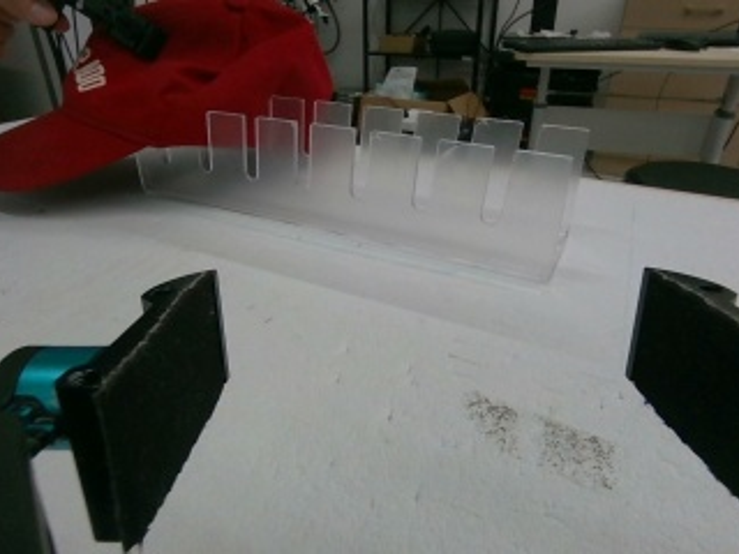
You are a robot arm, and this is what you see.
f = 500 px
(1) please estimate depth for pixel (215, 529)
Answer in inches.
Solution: 5.5
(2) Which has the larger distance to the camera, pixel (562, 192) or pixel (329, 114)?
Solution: pixel (329, 114)
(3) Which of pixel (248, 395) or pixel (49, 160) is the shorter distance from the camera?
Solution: pixel (248, 395)
